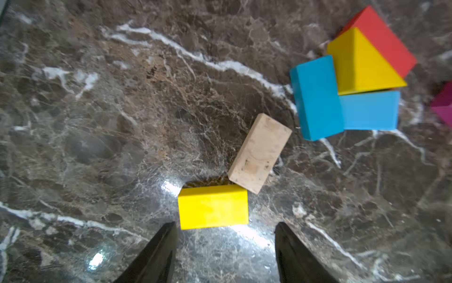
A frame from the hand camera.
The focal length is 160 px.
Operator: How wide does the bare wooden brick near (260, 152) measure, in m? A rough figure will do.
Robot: 0.03 m
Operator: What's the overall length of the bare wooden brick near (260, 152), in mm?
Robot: 60 mm
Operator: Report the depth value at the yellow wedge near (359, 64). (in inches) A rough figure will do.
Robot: 4 in
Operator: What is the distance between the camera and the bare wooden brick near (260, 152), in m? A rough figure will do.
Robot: 0.13 m
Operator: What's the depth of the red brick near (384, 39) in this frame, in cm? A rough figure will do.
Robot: 12 cm
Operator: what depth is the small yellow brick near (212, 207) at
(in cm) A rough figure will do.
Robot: 14 cm
